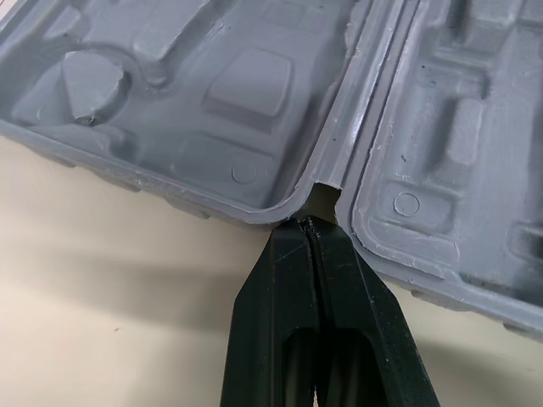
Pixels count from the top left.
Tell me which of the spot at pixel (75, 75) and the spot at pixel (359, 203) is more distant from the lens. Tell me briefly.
The spot at pixel (75, 75), I'd say.

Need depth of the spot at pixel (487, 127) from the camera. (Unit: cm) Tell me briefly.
10.9 cm from the camera.

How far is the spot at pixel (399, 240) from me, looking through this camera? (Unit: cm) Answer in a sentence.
I'd say 8.9 cm.

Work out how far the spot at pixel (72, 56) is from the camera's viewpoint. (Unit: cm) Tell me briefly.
Roughly 11.9 cm.

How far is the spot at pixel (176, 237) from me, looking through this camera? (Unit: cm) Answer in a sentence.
I'd say 10.4 cm.

